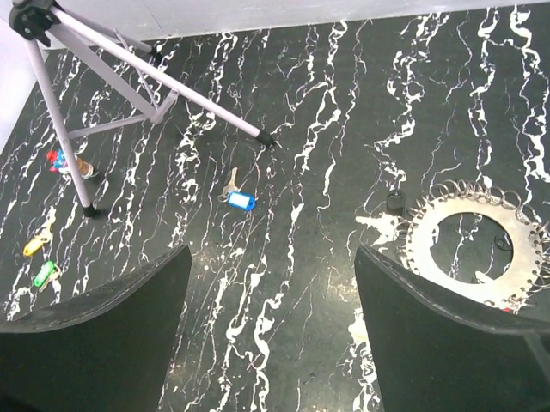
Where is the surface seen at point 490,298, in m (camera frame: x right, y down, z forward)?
(0.234, 0.097, 0.363)

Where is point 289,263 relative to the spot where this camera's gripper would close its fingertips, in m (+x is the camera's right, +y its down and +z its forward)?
(0.020, 0.054, 0.308)

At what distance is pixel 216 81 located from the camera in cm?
61.3

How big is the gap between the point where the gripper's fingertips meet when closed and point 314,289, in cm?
30.3

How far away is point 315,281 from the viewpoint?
43.8 cm

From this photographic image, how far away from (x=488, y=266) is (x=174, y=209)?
44.5cm

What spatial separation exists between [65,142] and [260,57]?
34.8 cm

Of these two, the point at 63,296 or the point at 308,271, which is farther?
the point at 63,296

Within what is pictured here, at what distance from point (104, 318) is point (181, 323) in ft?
1.44

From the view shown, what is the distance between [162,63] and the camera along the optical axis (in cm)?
68.0

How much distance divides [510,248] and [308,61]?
0.41m

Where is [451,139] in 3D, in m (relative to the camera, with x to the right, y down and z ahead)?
(0.233, -0.093, 0.442)

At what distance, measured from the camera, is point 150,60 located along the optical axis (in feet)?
2.28

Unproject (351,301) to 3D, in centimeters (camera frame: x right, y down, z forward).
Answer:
(9.3, 11.4, 41.6)

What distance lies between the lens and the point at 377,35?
535mm

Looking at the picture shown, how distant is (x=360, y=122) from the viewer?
1.618ft

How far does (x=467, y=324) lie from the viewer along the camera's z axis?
0.214 ft

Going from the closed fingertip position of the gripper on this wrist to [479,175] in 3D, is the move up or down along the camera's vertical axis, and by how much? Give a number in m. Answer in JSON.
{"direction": "up", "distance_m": 0.062}

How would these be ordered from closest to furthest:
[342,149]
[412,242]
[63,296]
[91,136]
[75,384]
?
[75,384] < [412,242] < [342,149] < [63,296] < [91,136]

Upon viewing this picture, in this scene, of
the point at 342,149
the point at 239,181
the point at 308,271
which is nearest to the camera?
the point at 308,271

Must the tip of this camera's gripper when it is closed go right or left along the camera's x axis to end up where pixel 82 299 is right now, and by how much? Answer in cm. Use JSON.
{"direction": "left", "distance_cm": 4.8}

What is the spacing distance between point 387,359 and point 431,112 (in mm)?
438

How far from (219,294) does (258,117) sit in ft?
0.95

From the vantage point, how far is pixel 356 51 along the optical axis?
53.8 centimetres

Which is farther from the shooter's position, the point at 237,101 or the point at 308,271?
the point at 237,101

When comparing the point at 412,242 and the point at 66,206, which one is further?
the point at 66,206

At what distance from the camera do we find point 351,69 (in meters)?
0.53
